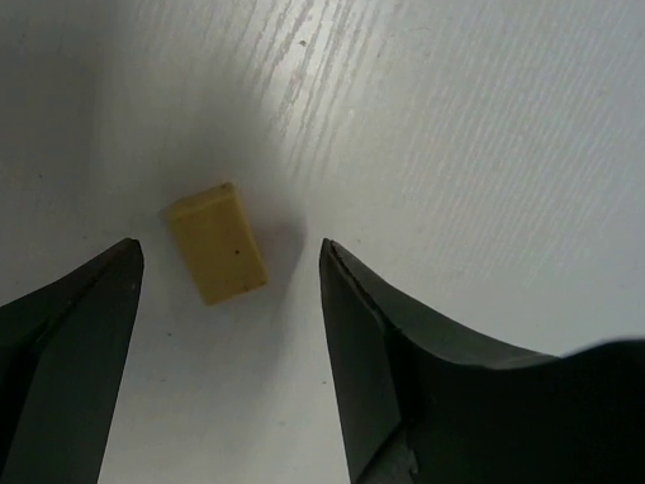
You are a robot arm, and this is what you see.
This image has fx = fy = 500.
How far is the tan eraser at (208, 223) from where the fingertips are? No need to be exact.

1 centimetre from the fingertips.

